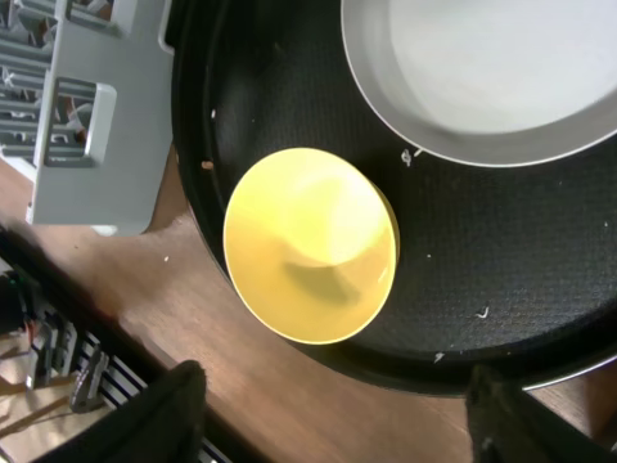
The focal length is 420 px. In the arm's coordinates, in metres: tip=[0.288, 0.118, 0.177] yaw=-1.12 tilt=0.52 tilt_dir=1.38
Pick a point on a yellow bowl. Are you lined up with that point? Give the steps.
Yellow bowl: at (309, 233)
Going straight down, the gripper lands at: (459, 252)
Offset right in the picture ≈ -0.106 m
Offset up in the picture ≈ 0.007 m
Picture right, in the arm's axes = (cos(yaw), sin(yaw)) = (cos(-1.12), sin(-1.12)) = (0.436, -0.900)
Picture up, in the arm's axes = (-sin(yaw), cos(yaw)) = (0.900, 0.436)
Move = offset right × picture right + offset up × picture up = -0.106 × (0.436, -0.900) + 0.007 × (0.900, 0.436) = (-0.040, 0.098) m
New position = tip + move = (0.288, 0.118) + (-0.040, 0.098) = (0.248, 0.216) m
Distance to move = √((-0.040)² + 0.098²) = 0.106 m
Lined up (within 0.02 m)? 0.106 ≥ 0.02, so no
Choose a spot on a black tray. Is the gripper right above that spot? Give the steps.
Black tray: at (586, 243)
Going straight down, the gripper lands at: (459, 252)
Offset right in the picture ≈ 0.069 m
Offset up in the picture ≈ 0.011 m
Picture right, in the arm's axes = (cos(yaw), sin(yaw)) = (cos(-1.12), sin(-1.12)) = (0.436, -0.900)
Picture up, in the arm's axes = (-sin(yaw), cos(yaw)) = (0.900, 0.436)
Move = offset right × picture right + offset up × picture up = 0.069 × (0.436, -0.900) + 0.011 × (0.900, 0.436) = (0.040, -0.057) m
New position = tip + move = (0.288, 0.118) + (0.040, -0.057) = (0.328, 0.061) m
Distance to move = √(0.040² + (-0.057)²) = 0.070 m
Lined up (within 0.02 m)? 0.070 ≥ 0.02, so no
